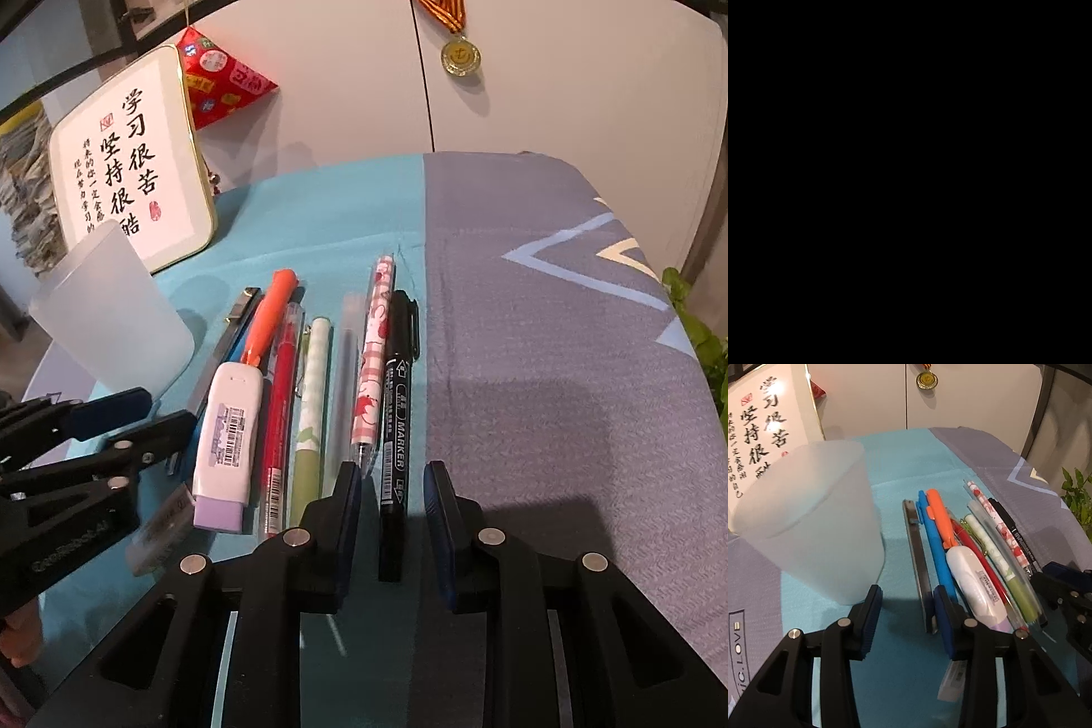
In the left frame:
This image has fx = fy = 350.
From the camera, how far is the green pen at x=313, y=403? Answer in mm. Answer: 148 mm
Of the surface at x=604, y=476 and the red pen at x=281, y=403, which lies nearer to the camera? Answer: the surface at x=604, y=476
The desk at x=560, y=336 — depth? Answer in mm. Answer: 149 mm
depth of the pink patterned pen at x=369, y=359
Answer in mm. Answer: 157 mm
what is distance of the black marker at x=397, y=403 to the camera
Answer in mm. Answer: 142 mm
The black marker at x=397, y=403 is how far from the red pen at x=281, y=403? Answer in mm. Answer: 53 mm
